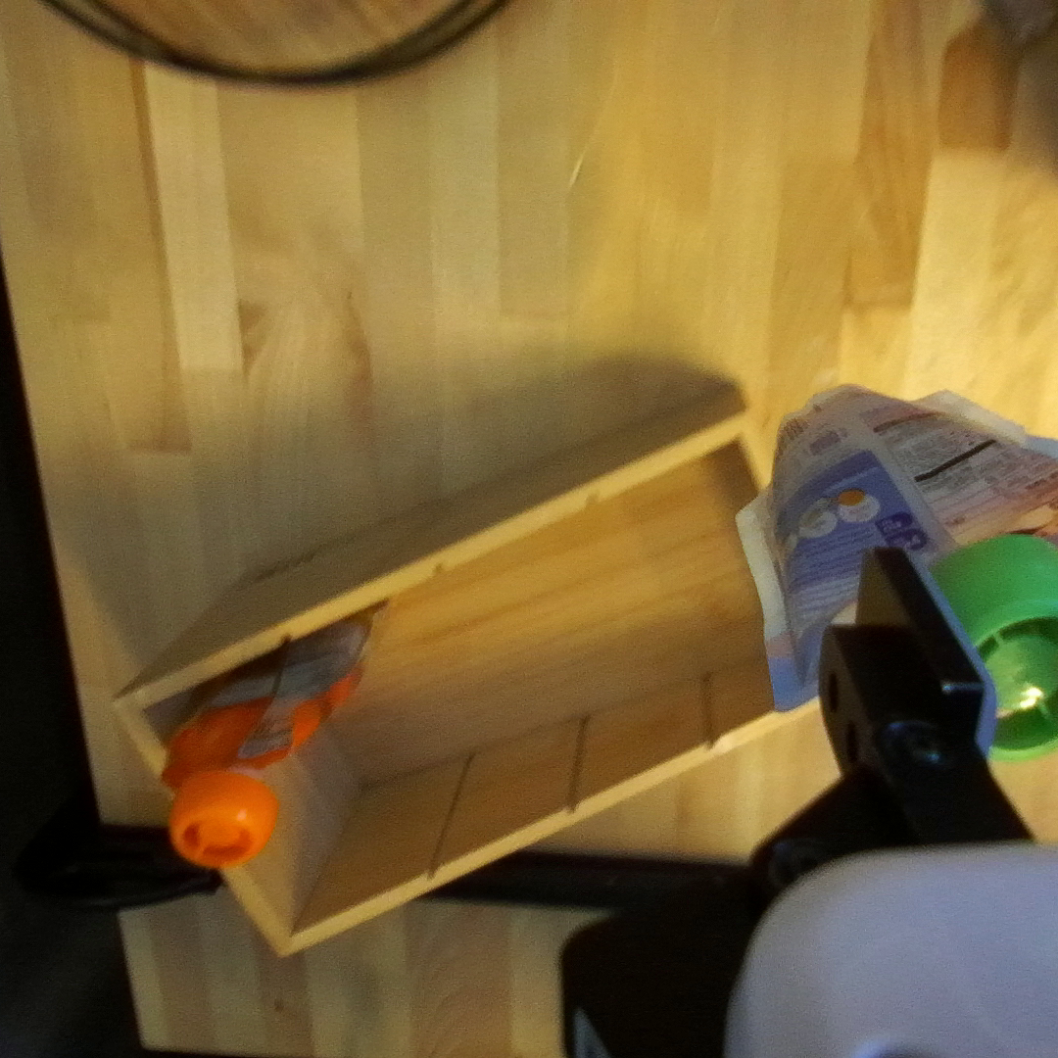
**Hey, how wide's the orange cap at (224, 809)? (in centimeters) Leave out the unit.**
3.1

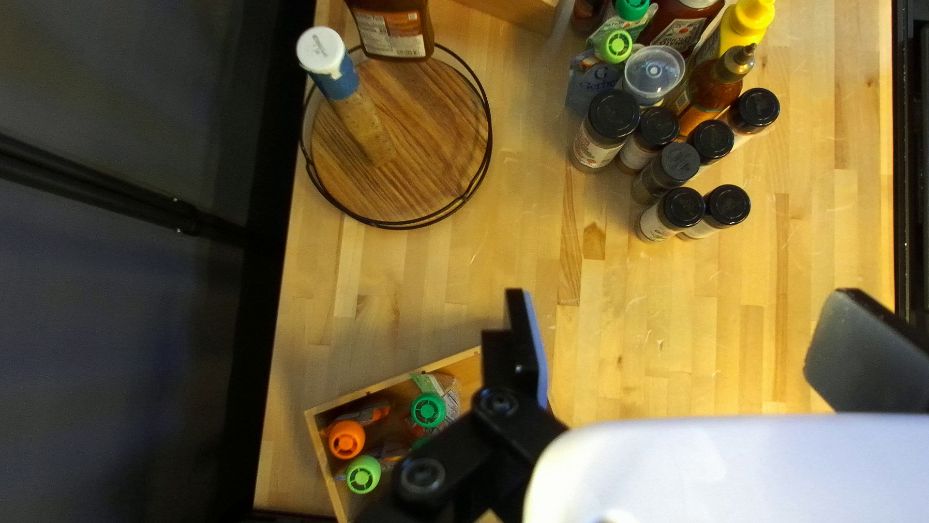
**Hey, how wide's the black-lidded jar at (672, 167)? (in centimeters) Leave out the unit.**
4.0

